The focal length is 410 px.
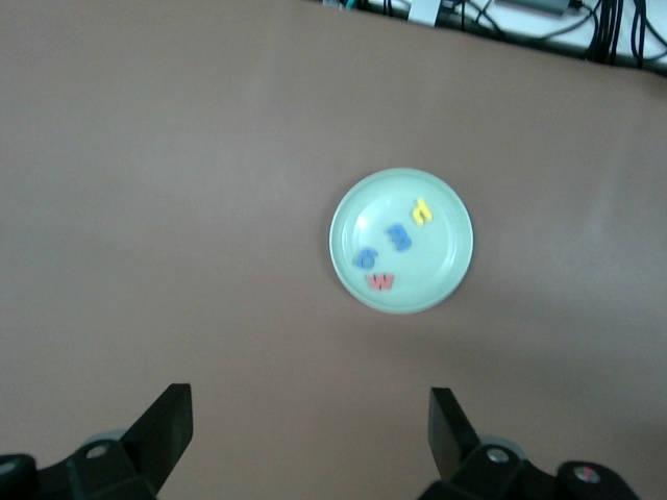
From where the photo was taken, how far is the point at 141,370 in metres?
0.624

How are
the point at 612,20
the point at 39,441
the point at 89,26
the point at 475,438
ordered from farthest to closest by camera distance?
the point at 39,441 > the point at 89,26 > the point at 612,20 > the point at 475,438

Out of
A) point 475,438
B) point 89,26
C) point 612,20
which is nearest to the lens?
point 475,438

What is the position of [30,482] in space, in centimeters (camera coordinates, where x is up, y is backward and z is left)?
(-5.7, -10.1, 7.7)

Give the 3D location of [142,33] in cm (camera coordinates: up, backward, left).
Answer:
(32.9, -59.6, 29.0)

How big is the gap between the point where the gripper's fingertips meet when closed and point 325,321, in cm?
44.1

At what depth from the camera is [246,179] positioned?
0.599 meters

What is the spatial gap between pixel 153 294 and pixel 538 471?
609mm

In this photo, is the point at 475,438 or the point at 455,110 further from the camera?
the point at 455,110

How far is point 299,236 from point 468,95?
1.040 feet

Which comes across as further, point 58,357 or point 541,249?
point 58,357

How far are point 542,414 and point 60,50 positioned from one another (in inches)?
35.53

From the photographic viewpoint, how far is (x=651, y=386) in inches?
22.95

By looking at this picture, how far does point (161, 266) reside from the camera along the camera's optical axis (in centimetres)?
61.3

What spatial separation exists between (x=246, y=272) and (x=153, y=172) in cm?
20.6

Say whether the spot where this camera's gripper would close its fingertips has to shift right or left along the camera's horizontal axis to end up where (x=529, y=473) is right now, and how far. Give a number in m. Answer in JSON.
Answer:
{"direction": "right", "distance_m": 0.060}

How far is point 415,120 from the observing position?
580 millimetres

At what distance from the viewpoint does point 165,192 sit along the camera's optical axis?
1.991 feet

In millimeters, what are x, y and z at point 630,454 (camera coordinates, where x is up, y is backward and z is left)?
(-295, -590, -432)

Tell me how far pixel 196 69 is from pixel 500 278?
21.39 inches

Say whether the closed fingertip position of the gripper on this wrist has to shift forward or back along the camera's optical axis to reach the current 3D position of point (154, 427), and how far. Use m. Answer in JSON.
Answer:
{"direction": "back", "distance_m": 0.042}

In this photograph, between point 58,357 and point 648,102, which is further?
point 58,357

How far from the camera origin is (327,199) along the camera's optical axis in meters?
0.593

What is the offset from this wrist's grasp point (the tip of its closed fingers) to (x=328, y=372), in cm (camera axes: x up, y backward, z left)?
(-11.5, -44.4, 0.2)

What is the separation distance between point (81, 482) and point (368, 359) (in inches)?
20.77

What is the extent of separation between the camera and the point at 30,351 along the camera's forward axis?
0.632 m

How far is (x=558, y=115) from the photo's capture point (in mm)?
569
